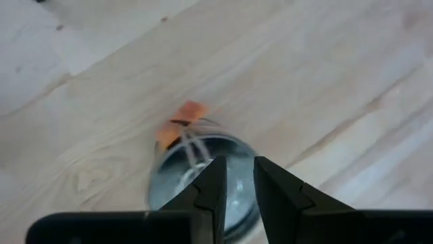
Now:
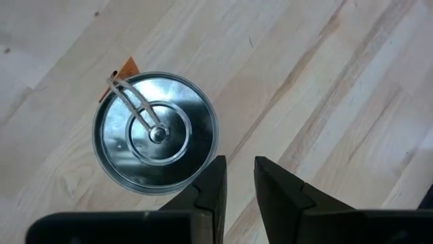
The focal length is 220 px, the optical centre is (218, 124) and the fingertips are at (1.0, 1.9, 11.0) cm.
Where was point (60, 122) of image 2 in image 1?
[92, 118]
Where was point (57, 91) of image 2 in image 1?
[98, 86]
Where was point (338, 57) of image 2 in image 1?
[371, 133]
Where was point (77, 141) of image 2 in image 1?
[103, 142]
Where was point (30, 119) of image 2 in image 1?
[61, 106]
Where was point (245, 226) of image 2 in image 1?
out of view
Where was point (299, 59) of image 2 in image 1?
[337, 125]
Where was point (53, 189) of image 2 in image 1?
[63, 183]
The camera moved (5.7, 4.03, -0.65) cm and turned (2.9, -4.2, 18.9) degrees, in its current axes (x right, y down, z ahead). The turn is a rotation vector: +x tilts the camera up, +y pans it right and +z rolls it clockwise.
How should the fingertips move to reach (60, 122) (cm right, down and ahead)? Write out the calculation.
In image 1: (92, 118)
Lens distortion: small
Corrected for the turn = (92, 118) rotated by (-2.9, 4.2, -18.9) degrees = (118, 166)
Disparity in x = 118 - 60 = 58 px
Pixels from centre = 118 - 218 = -100 px
Depth = (focal length × move right - pixels from centre × move ahead) / disparity = (220 × 5.7 - (-100) × (-0.65)) / 58 = (1254 - 65) / 58 = 1189 / 58 = 20.5 cm
Right of the camera ≈ -14.9 cm
Down from the camera ≈ -0.2 cm
From the fingertips = (right, down, depth) - fingertips = (-14.9, -0.2, 20.5) - (1.0, 1.9, 11.0) = (-15.9, -2.1, 9.5) cm
Would closing now pinch that exact spot? no
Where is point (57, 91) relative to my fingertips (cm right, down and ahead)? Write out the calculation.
In image 1: (98, 86)
Lens distortion: small
Corrected for the turn = (98, 86) rotated by (-2.9, 4.2, -18.9) degrees = (114, 135)
Disparity in x = 114 - 57 = 57 px
Pixels from centre = 114 - 218 = -104 px
Depth = (focal length × move right - pixels from centre × move ahead) / disparity = (220 × 5.7 - (-104) × (-0.65)) / 57 = (1254 - 67.6) / 57 = 1186.4 / 57 = 20.8 cm
Right of the camera ≈ -15.4 cm
Down from the camera ≈ -3.1 cm
From the fingertips = (right, down, depth) - fingertips = (-15.4, -3.1, 20.8) - (1.0, 1.9, 11.0) = (-16.4, -5.0, 9.8) cm
Would closing now pinch that exact spot? no
